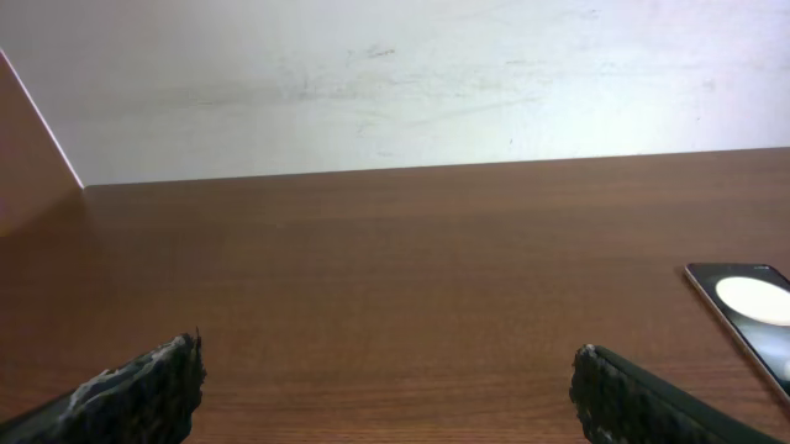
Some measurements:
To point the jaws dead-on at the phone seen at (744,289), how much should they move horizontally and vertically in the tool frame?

Go 29.7 centimeters to the right and 12.7 centimeters down.

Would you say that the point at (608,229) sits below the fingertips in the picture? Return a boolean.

False.

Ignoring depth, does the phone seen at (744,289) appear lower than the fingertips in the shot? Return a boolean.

False.

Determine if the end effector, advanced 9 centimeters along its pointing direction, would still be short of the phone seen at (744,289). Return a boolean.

true

